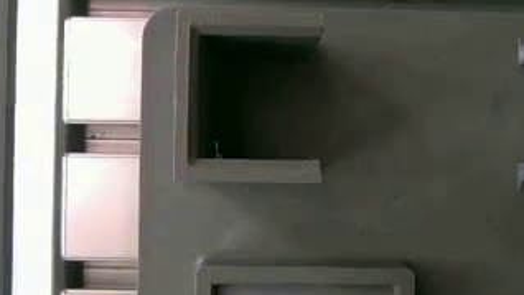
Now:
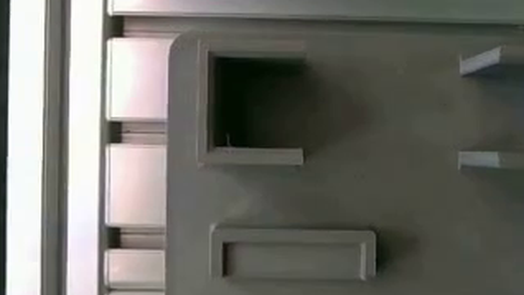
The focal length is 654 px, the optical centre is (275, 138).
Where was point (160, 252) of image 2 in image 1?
[133, 294]
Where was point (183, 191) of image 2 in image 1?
[162, 216]
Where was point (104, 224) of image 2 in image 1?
[61, 257]
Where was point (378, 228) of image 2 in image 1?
[415, 264]
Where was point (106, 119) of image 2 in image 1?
[63, 121]
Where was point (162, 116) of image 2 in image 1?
[135, 117]
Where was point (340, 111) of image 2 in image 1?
[365, 111]
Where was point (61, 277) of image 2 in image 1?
out of view
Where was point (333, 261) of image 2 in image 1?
out of view
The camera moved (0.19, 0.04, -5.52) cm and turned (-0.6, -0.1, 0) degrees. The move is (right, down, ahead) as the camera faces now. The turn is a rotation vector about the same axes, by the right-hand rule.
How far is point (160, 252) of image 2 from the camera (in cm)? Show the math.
Match in image 1: (133, 294)
Lens distortion: small
Corrected for the turn = (133, 294) rotated by (0.6, 0.1, 0) degrees = (135, 287)
Shift in y = 287 − 252 = 35 px
Pixels from centre = 287 − 138 = 149 px
Depth = (focal length × move down − pixels from centre × move ahead) ÷ shift = (654 × 0.04 − 149 × (-5.52)) ÷ 35 = (26.16 − (-822.48)) ÷ 35 = 848.64 ÷ 35 = 24.2 cm
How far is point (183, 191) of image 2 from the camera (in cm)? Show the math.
Match in image 1: (162, 216)
Lens distortion: small
Corrected for the turn = (162, 216) rotated by (0.6, 0.1, 0) degrees = (163, 209)
Shift in x = 163 − 183 = -20 px
Pixels from centre = 163 − 275 = -112 px
Depth = (focal length × move right − pixels from centre × move ahead) ÷ shift = (654 × 0.19 − (-112) × (-5.52)) ÷ (-20) = (124.26 − 618.24) ÷ (-20) = -493.98 ÷ (-20) = 24.7 cm
